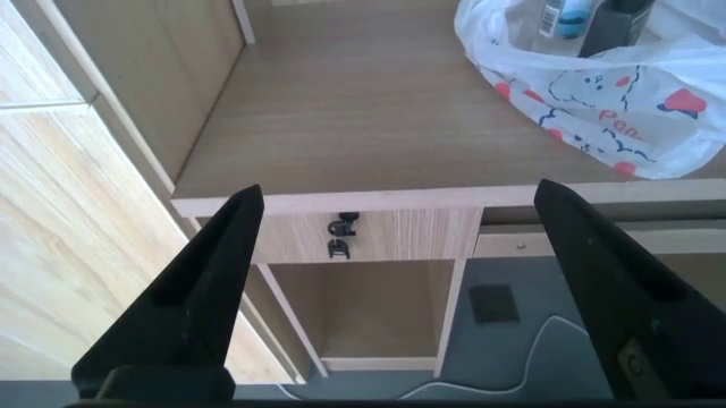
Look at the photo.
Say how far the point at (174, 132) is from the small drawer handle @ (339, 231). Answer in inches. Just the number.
7.8
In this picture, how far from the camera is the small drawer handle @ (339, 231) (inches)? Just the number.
15.2
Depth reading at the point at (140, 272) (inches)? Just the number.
18.3
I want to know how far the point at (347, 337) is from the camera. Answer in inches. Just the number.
32.7
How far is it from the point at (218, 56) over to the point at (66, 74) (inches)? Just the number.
9.3
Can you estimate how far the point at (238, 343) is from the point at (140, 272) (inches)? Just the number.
9.4
